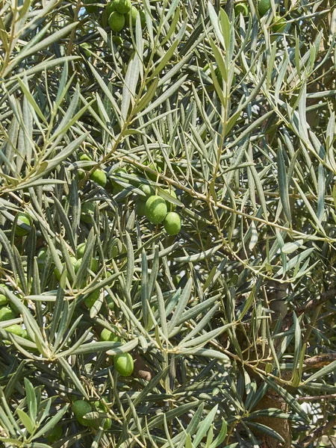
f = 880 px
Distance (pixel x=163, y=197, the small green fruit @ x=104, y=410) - 19cm
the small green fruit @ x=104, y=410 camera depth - 75cm
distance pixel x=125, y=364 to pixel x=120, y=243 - 10cm
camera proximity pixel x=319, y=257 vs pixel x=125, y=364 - pixel x=125, y=364
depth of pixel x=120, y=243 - 74cm
